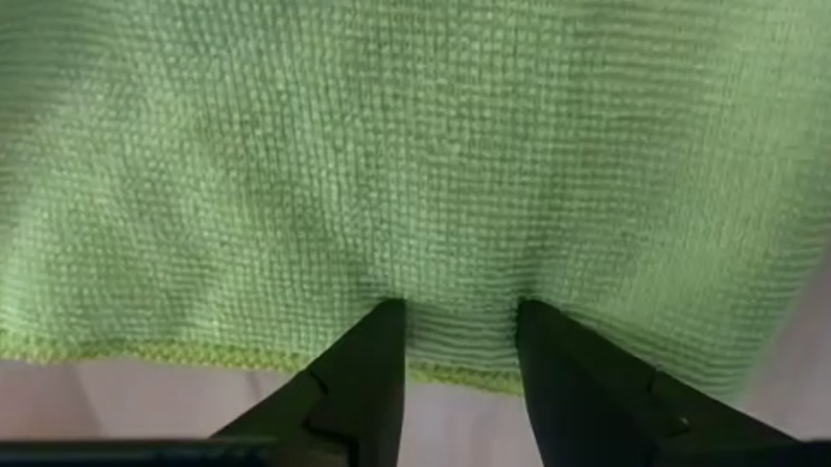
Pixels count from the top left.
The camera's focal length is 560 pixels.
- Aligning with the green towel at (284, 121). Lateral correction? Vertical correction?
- 0.034 m left; 0.040 m up
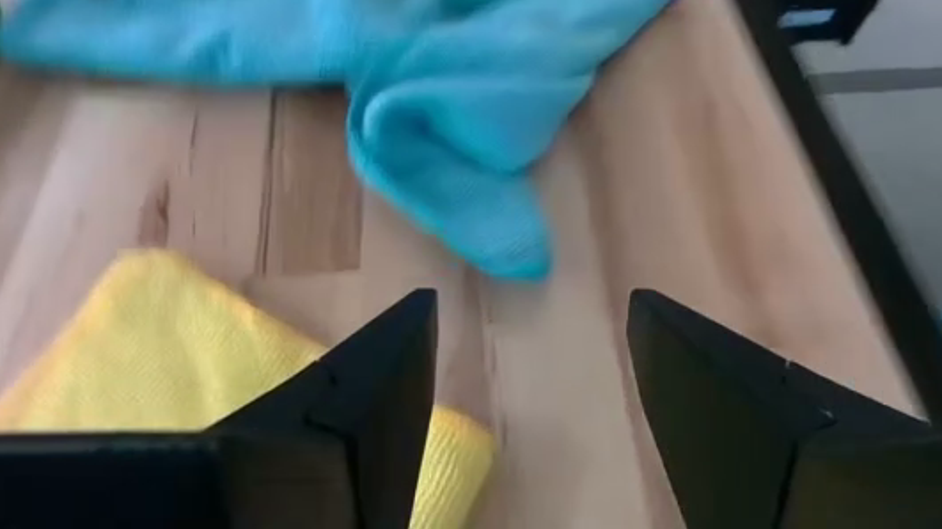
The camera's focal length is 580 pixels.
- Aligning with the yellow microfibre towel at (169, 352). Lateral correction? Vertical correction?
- 0.119 m left; 0.053 m down
